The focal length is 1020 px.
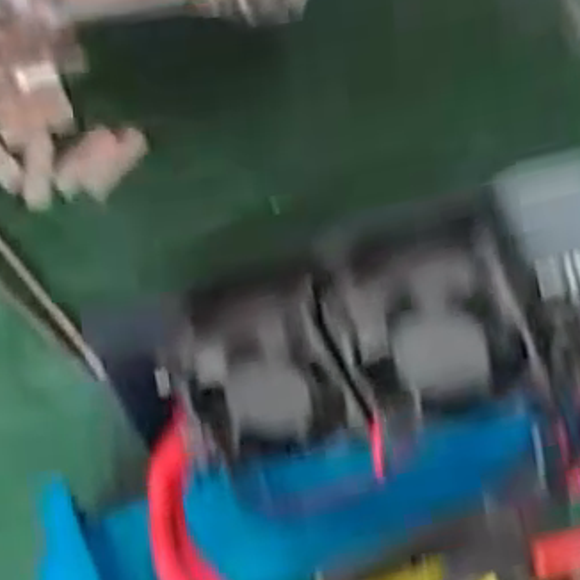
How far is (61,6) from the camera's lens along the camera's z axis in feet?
1.15

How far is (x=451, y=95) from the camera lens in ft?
1.10

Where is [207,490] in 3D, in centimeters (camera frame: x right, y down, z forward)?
(-2.2, 5.3, 27.0)

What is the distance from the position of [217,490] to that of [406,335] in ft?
0.26

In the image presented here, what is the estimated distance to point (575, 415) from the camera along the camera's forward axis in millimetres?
240

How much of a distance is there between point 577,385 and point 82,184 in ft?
0.56

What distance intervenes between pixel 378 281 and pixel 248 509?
85mm

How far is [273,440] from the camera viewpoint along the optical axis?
0.813 ft

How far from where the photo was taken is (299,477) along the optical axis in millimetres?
266

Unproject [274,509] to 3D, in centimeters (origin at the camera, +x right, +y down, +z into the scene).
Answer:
(-0.4, 5.8, 26.9)

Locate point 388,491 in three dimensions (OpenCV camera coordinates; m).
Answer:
(0.026, 0.052, 0.263)

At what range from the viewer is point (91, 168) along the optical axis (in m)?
0.33

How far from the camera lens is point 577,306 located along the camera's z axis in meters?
0.23

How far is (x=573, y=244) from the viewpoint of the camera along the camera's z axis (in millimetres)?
221

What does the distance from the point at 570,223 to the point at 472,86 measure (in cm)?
12.8

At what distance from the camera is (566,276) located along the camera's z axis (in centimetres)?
22.5
